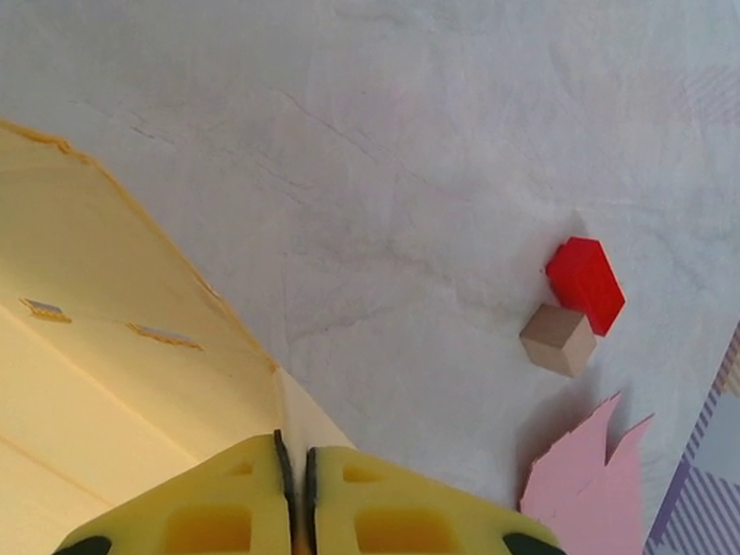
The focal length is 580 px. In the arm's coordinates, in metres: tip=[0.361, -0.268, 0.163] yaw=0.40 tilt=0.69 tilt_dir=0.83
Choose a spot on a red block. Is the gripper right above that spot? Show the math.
Red block: pixel (586, 285)
Going straight down, the gripper lands at: (85, 313)
Error right in the image ≈ 0.300 m
Error up in the image ≈ -0.035 m, ignoring height (the point only appears above the landing spot because of the viewpoint)
Image right, in the arm's axes = (cos(yaw), sin(yaw)) = (cos(0.40), sin(0.40)) = (0.921, 0.389)
Image up, in the arm's axes = (-sin(yaw), cos(yaw)) = (-0.389, 0.921)
Move = error right × image right + error up × image up = 0.300 × (0.921, 0.389) + (-0.035) × (-0.389, 0.921) = (0.290, 0.084) m
New position = tip + move = (0.361, -0.268) + (0.290, 0.084) = (0.651, -0.184) m
Length of the move = √(0.290² + 0.084²) = 0.302 m
Lined up (within 0.02 m)? 0.302 ≥ 0.02, so no
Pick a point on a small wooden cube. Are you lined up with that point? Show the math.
Small wooden cube: pixel (559, 339)
Going straight down, the gripper lands at: (85, 313)
Error right in the image ≈ 0.272 m
Error up in the image ≈ -0.064 m
Image right, in the arm's axes = (cos(yaw), sin(yaw)) = (cos(0.40), sin(0.40)) = (0.921, 0.389)
Image up, in the arm's axes = (-sin(yaw), cos(yaw)) = (-0.389, 0.921)
Move = error right × image right + error up × image up = 0.272 × (0.921, 0.389) + (-0.064) × (-0.389, 0.921) = (0.275, 0.047) m
New position = tip + move = (0.361, -0.268) + (0.275, 0.047) = (0.636, -0.221) m
Length of the move = √(0.275² + 0.047²) = 0.279 m
Lined up (within 0.02 m)? 0.279 ≥ 0.02, so no
